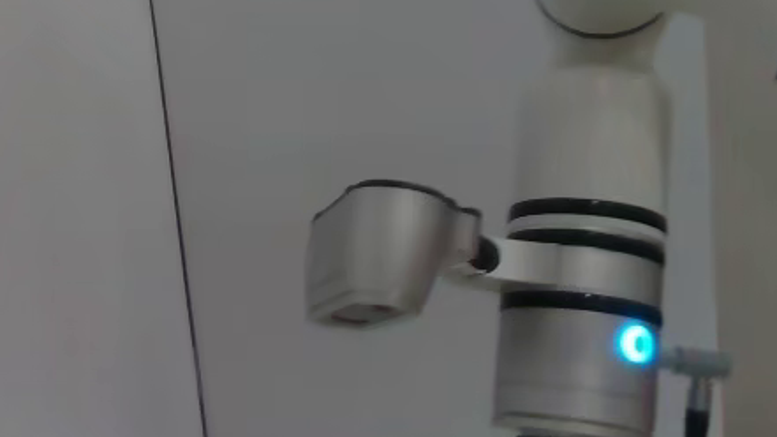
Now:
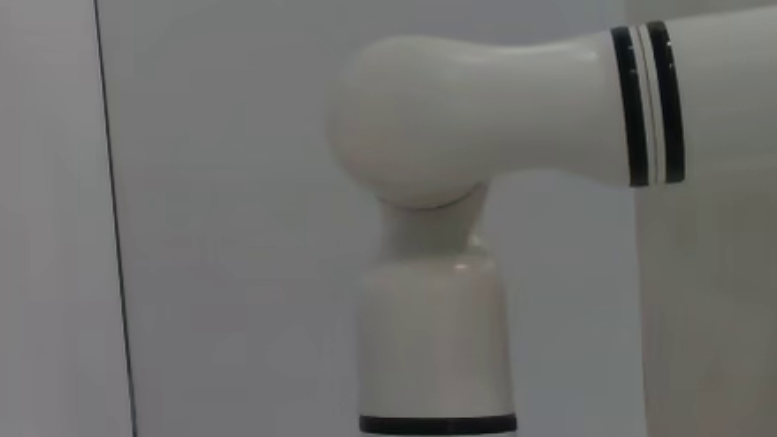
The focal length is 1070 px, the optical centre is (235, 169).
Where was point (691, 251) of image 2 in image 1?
[766, 184]
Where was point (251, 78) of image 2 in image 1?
[306, 44]
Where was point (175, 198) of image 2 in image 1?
[233, 167]
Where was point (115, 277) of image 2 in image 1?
[176, 247]
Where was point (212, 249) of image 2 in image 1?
[272, 217]
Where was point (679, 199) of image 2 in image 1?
[753, 132]
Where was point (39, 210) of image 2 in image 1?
[98, 189]
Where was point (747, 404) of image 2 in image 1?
out of view
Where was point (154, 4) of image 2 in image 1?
out of view
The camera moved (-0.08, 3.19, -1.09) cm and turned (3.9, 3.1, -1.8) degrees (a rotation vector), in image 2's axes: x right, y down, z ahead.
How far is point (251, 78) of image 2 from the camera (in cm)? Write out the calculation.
Match in image 1: (306, 44)
Lens distortion: small
Corrected for the turn = (306, 44) rotated by (-3.9, -3.1, 1.8) degrees = (250, 119)
Shift in y = 119 - 78 = 41 px
Pixels from centre = 119 - 169 = -50 px
Depth = (focal length * move down - pixels from centre * move ahead) / shift = (1070 * 3.19 - (-50) * (-1.09)) / 41 = (3413.3 - 54.5) / 41 = 3358.8 / 41 = 81.9 cm
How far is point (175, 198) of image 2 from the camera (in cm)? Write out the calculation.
Match in image 1: (233, 167)
Lens distortion: small
Corrected for the turn = (233, 167) rotated by (-3.9, -3.1, 1.8) degrees = (174, 239)
Shift in y = 239 - 198 = 41 px
Pixels from centre = 239 - 169 = 70 px
Depth = (focal length * move down - pixels from centre * move ahead) / shift = (1070 * 3.19 - 70 * (-1.09)) / 41 = (3413.3 - (-76.3)) / 41 = 3489.6 / 41 = 85.1 cm
